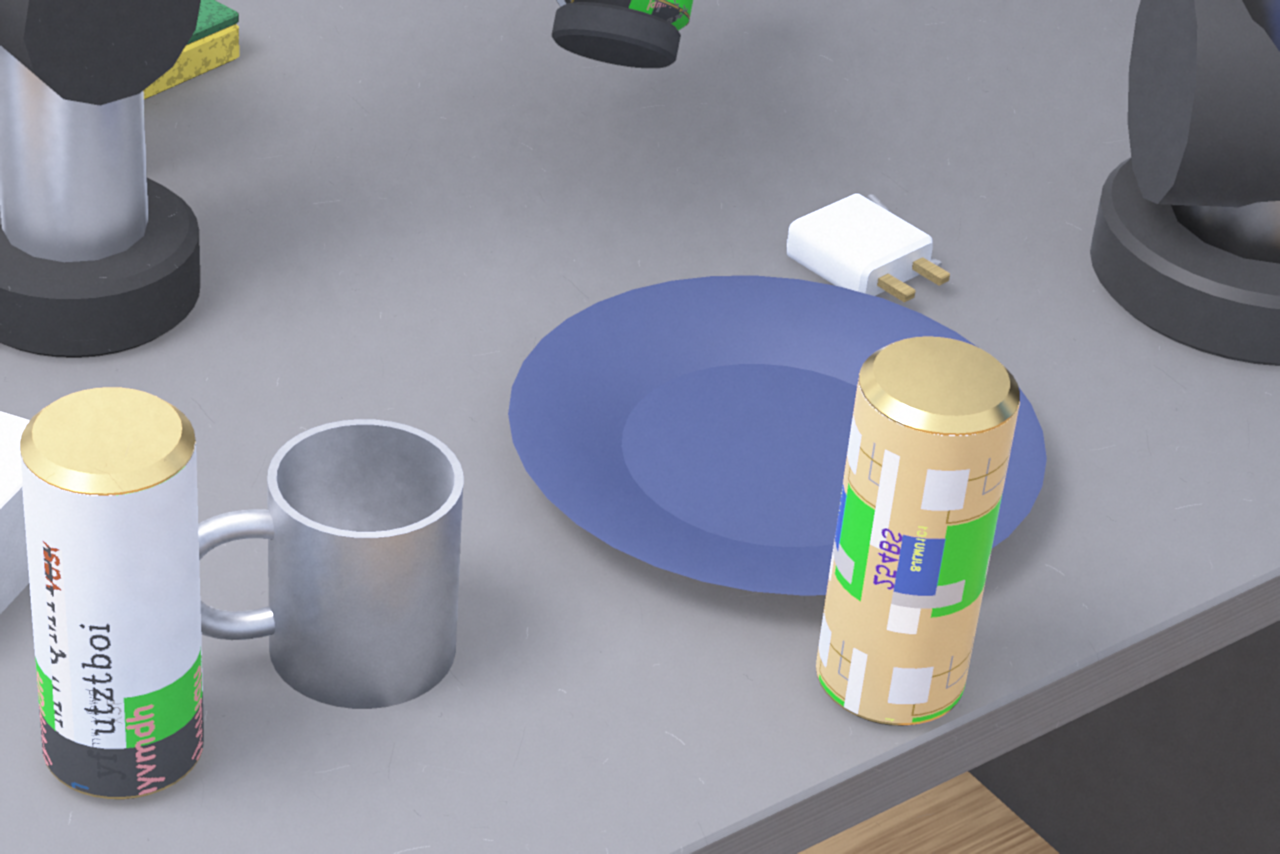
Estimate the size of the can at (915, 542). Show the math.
Real span ≈ 13.9 cm
Edges: (889, 724), (946, 338)
Span in pixels = √((946 − 889)² + (724 − 338)²) = 390 px
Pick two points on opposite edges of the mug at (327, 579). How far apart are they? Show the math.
Real span ≈ 9.6 cm
Edges: (322, 702), (334, 422)
Span in pixels = √((334 − 322)² + (702 − 422)²) = 280 px
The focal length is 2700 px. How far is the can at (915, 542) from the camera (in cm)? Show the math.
Distance = focal length × real span ÷ span in pixels = 2700 × 13.9 ÷ 390 = 96.2 cm
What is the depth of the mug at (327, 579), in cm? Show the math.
Distance = focal length × real span ÷ span in pixels = 2700 × 9.6 ÷ 280 = 92.6 cm
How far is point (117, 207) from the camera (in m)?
1.073
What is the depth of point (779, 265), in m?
1.180
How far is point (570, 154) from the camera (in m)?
1.244
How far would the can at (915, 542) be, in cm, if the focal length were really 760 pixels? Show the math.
Distance = focal length × real span ÷ span in pixels = 760 × 13.9 ÷ 390 = 27.1 cm
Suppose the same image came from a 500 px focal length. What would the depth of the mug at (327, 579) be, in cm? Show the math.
Distance = focal length × real span ÷ span in pixels = 500 × 9.6 ÷ 280 = 17.1 cm
